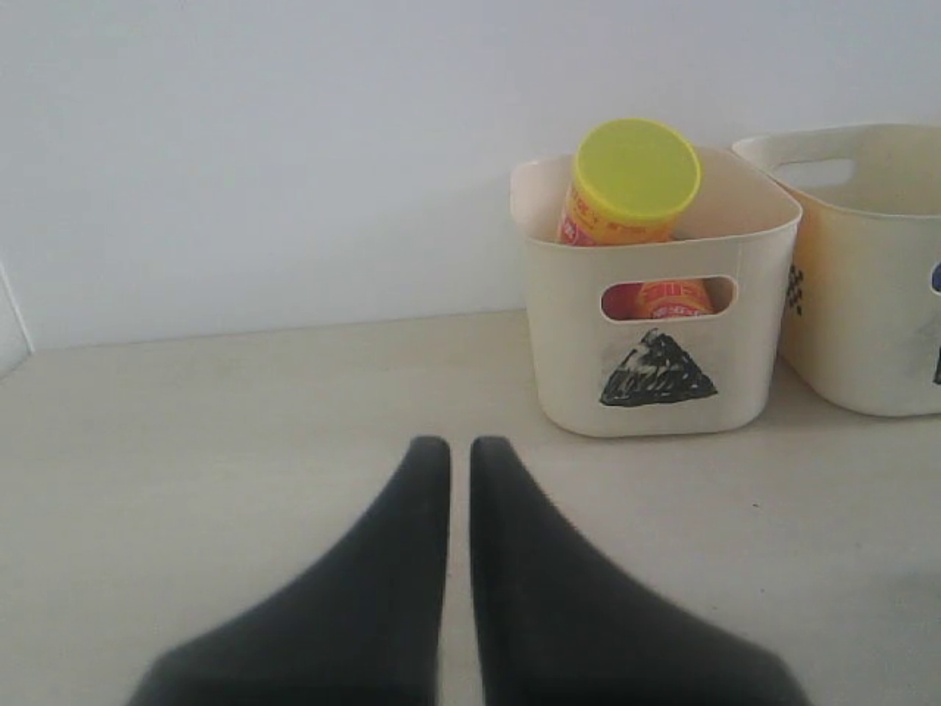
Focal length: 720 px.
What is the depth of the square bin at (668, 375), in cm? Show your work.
Physical size ≈ 15.3 cm
Opposite edges: (527, 301), (785, 284)
Apparent size = sqrt((785 - 527)^2 + (301 - 284)^2) = 259 px
Distance = focal length * physical size / apparent size = 720 * 15.3 / 259 = 42.5 cm
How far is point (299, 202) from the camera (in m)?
0.64
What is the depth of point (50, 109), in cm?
60.3
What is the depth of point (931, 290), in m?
0.41
